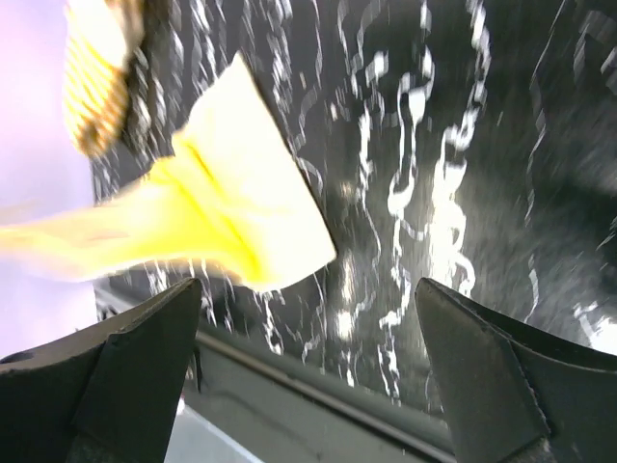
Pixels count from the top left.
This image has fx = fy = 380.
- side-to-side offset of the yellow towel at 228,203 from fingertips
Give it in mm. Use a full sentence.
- The lateral shift required before the jaws line up with the yellow towel at 228,203 is 98 mm left.
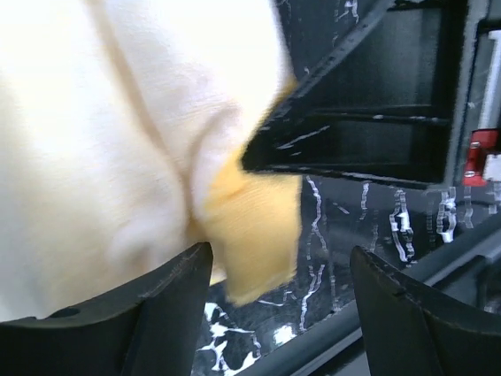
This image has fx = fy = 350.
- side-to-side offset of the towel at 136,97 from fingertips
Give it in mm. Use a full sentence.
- The lateral shift required before the jaws line up with the towel at 136,97 is 56 mm left.
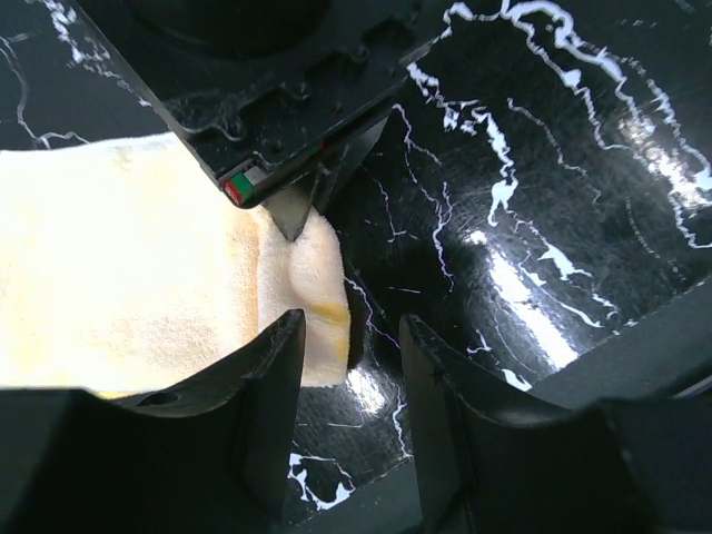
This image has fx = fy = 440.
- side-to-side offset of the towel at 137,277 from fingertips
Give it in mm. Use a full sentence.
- The lateral shift required before the jaws line up with the towel at 137,277 is 107 mm left.
